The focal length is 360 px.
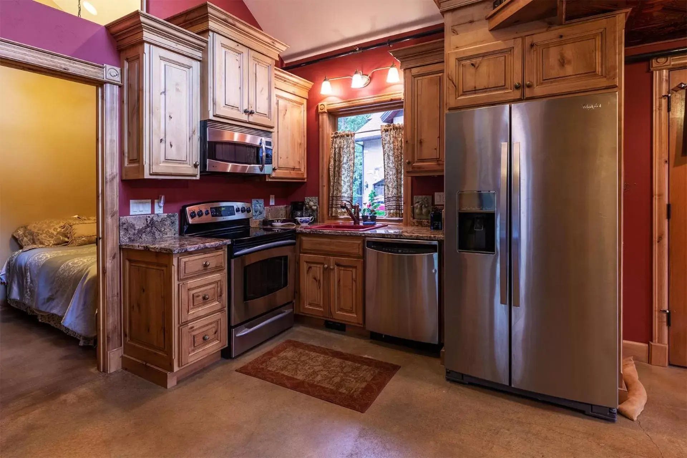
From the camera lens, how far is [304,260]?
3.34 meters

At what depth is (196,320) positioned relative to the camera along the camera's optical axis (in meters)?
2.44

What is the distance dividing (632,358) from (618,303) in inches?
45.5

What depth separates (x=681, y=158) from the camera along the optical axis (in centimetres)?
253

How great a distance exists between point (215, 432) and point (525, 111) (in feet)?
7.88

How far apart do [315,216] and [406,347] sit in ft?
5.84

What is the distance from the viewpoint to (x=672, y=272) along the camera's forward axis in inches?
101

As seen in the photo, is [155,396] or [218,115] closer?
[155,396]

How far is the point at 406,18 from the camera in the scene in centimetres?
343

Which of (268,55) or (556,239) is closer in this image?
(556,239)

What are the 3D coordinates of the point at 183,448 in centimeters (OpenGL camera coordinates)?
(-77, -105, -175)

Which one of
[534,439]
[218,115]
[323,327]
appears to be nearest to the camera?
[534,439]

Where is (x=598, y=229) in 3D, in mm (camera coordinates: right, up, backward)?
(1345, -1, -1924)

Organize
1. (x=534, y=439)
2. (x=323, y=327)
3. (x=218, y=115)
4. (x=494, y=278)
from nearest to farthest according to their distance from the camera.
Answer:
1. (x=534, y=439)
2. (x=494, y=278)
3. (x=218, y=115)
4. (x=323, y=327)

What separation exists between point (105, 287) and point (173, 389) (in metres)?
0.85

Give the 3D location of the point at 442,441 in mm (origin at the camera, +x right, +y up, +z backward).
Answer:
(491, -1055, -1809)

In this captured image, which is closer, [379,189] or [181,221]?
[181,221]

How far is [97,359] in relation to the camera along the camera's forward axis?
2.64 metres

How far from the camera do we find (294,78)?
148 inches

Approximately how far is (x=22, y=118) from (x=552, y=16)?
17.2 feet

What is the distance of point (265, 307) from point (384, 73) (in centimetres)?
252

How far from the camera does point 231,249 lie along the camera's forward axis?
2.65 meters

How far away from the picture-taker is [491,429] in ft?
6.26
